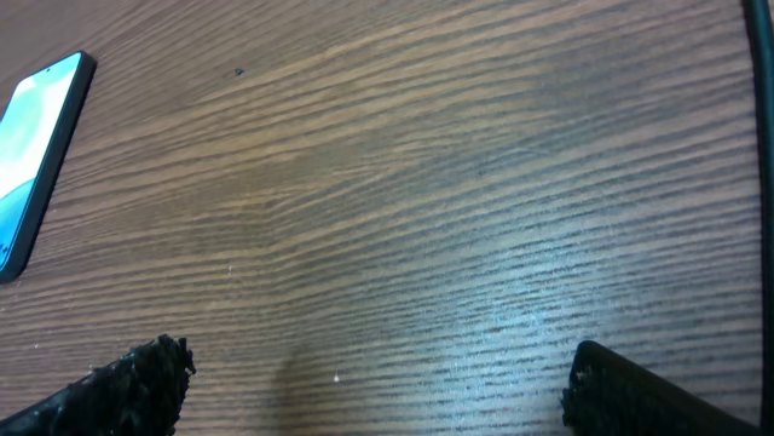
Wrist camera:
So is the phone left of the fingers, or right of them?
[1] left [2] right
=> 1
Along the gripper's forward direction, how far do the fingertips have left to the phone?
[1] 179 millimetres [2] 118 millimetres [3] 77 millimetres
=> 1
